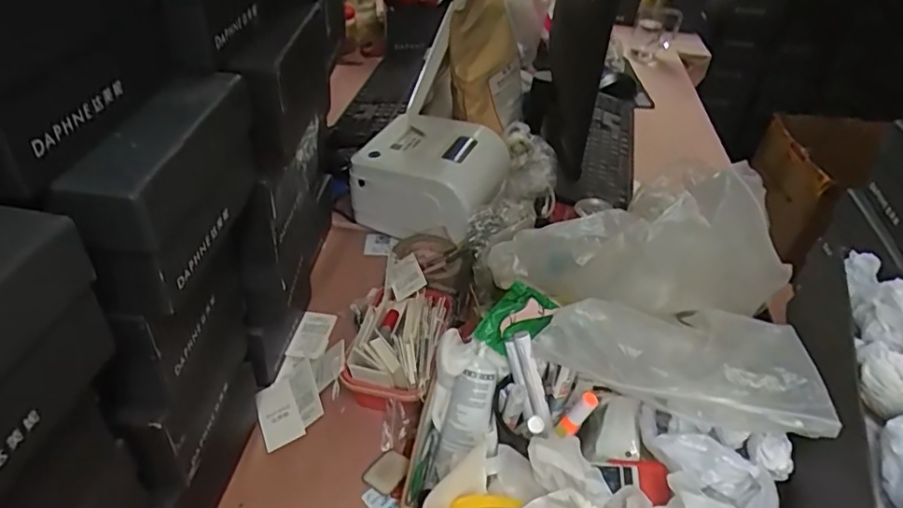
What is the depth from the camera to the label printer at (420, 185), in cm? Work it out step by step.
Opposite edges: (349, 176), (507, 175)
True size parallel to the image plane ≈ 24.0 cm
Size in the image = √((507 - 349)² + (176 - 175)²) = 158 px
Focal length ≈ 580 px
Depth = focal length · true size / size in the image = 580 · 24.0 / 158 = 88.1 cm
